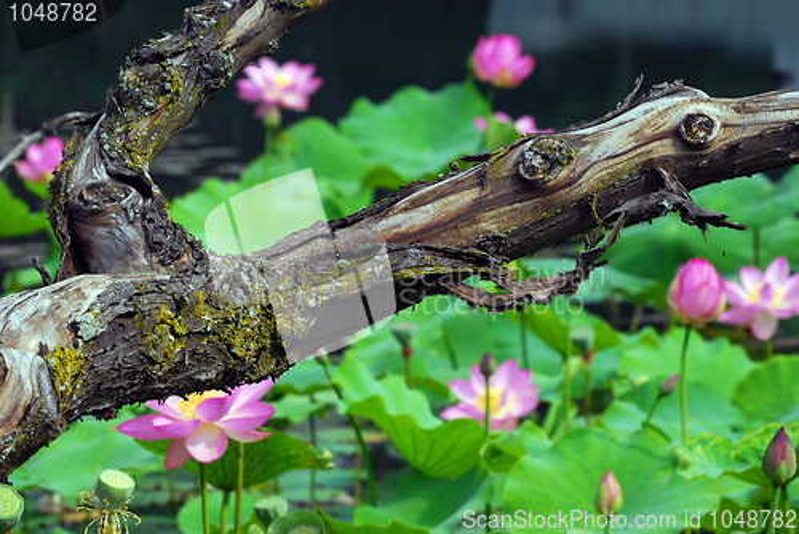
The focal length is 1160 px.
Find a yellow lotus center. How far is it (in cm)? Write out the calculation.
Location: (195, 402)
Edge pixels: (179, 411), (222, 392)
Size in the image = sqrt((222 - 179)**2 + (411 - 392)**2) = 47 px
Actual size ~ 5.8 cm
Distance = focal length * actual size / size in the image = 1160 * 5.8 / 47 = 143.1 cm
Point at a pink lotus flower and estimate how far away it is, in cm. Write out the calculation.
Location: (203, 422)
Edge pixels: (122, 432), (274, 408)
Size in the image = sqrt((274 - 122)**2 + (432 - 408)**2) = 154 px
Actual size ~ 18.0 cm
Distance = focal length * actual size / size in the image = 1160 * 18.0 / 154 = 135.6 cm
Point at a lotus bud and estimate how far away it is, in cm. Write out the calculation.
Location: (697, 293)
Edge pixels: (694, 325), (700, 258)
Size in the image = sqrt((700 - 694)**2 + (325 - 258)**2) = 67 px
Actual size ~ 10.7 cm
Distance = focal length * actual size / size in the image = 1160 * 10.7 / 67 = 185.3 cm
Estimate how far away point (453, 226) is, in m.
1.295
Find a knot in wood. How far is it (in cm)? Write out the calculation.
Location: (545, 159)
Edge pixels: (520, 173), (571, 146)
Size in the image = sqrt((571 - 520)**2 + (173 - 146)**2) = 58 px
Actual size ~ 6.4 cm
Distance = focal length * actual size / size in the image = 1160 * 6.4 / 58 = 128.0 cm
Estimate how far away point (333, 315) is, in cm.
126.4
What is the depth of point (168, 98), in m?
1.320
